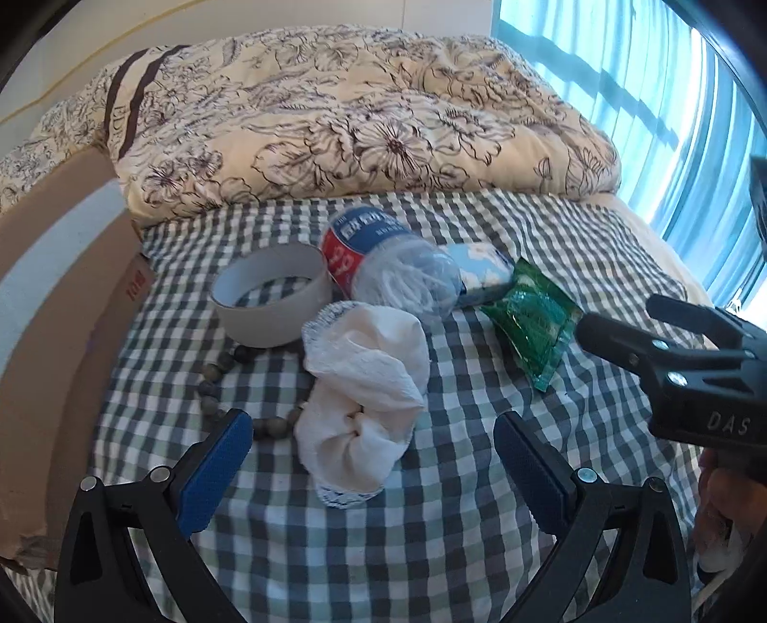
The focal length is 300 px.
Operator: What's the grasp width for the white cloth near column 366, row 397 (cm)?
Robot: About 5.5 centimeters.
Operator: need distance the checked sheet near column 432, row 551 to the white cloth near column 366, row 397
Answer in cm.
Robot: Just about 8.0 centimeters.
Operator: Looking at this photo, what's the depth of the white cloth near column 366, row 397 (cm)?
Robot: Somewhere near 12.7 centimeters.
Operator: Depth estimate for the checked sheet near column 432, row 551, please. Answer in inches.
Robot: Somewhere near 4.1 inches.
